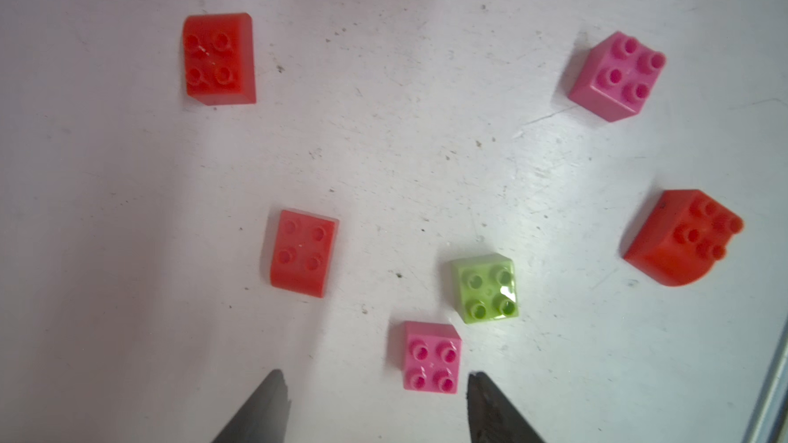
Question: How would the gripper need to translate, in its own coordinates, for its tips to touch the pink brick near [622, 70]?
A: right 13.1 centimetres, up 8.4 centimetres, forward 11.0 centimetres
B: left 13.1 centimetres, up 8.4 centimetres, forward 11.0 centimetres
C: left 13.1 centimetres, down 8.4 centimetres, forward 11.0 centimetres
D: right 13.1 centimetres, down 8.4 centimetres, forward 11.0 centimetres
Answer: A

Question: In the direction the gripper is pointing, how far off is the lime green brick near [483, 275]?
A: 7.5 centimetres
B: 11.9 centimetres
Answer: A

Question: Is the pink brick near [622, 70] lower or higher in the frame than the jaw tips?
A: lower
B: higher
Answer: B

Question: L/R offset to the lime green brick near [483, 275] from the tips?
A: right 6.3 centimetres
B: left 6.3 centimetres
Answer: A

